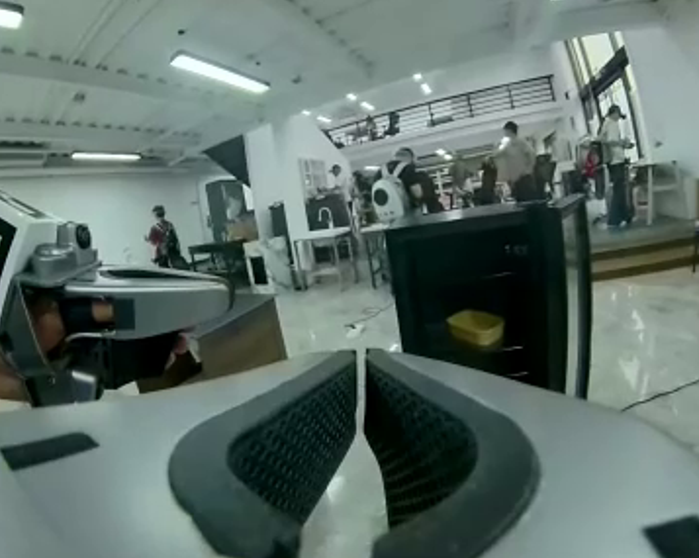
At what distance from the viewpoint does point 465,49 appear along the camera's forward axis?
2.79 meters

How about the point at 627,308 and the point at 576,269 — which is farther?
the point at 627,308

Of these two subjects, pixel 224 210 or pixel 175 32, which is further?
pixel 224 210

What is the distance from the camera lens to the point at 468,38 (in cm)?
265.3

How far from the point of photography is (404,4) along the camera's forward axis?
76.99 inches

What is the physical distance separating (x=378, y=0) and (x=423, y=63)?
1458mm

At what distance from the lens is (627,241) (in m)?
2.42

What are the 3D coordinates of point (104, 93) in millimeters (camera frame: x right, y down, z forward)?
(-2984, -2014, 2474)

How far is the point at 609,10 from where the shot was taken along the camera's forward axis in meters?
1.75

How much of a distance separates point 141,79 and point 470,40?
4005mm

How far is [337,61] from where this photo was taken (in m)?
2.72

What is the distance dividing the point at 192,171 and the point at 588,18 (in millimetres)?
6991

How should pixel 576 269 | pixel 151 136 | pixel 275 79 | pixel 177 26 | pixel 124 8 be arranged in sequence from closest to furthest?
pixel 576 269, pixel 124 8, pixel 177 26, pixel 275 79, pixel 151 136

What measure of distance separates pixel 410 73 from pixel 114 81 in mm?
3621

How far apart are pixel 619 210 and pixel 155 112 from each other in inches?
258.03

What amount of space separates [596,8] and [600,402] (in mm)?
3967

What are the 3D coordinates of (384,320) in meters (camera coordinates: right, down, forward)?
(0.326, 0.390, 2.811)

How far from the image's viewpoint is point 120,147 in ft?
12.49

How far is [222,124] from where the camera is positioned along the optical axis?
4297 mm

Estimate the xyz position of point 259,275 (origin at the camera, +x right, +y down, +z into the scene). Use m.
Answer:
(-1.382, -0.032, 4.510)

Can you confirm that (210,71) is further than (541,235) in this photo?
Yes

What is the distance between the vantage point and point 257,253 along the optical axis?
4.42 m

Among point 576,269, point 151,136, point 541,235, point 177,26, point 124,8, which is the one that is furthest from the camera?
point 151,136
